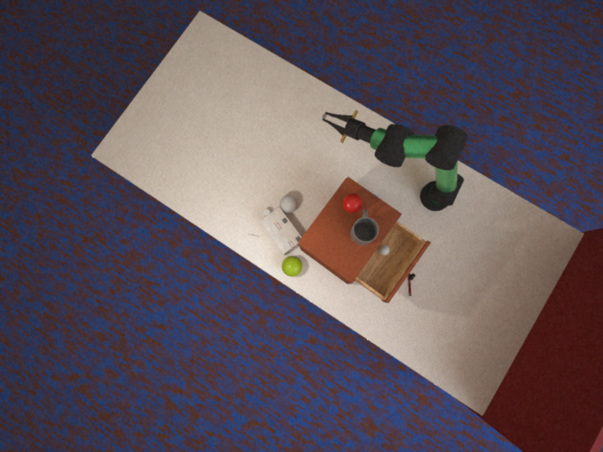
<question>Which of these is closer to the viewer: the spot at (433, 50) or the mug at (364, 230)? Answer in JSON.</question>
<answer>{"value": "mug at (364, 230)"}</answer>
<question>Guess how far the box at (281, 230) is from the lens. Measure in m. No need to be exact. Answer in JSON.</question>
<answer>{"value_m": 1.5}</answer>
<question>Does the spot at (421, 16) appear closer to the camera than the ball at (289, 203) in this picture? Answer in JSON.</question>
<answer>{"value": false}</answer>
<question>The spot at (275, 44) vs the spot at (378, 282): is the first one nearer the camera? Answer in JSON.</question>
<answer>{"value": false}</answer>
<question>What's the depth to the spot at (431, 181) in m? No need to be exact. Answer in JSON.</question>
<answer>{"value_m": 1.6}</answer>
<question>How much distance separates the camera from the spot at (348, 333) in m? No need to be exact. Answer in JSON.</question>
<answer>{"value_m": 2.1}</answer>
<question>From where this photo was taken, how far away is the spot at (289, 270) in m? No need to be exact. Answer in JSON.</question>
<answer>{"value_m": 1.5}</answer>
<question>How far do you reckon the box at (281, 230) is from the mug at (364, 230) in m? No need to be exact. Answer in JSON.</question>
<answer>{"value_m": 0.4}</answer>
